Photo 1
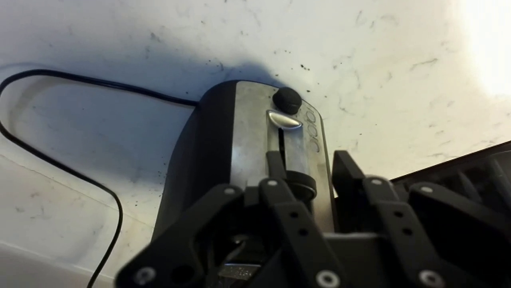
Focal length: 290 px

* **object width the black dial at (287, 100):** 0.028 m.
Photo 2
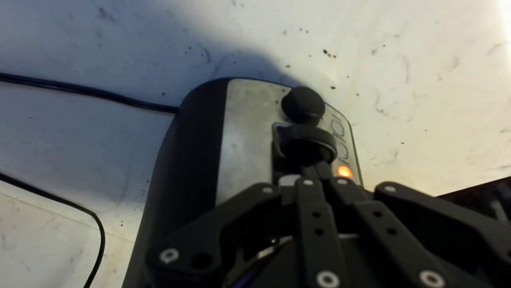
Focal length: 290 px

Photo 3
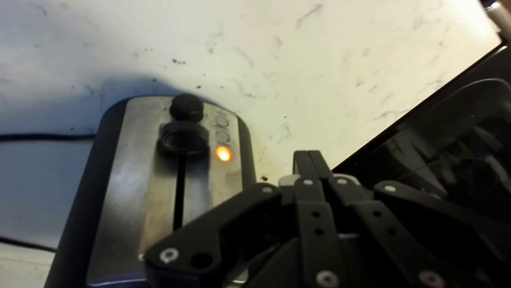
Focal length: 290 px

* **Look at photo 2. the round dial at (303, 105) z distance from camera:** 0.186 m.
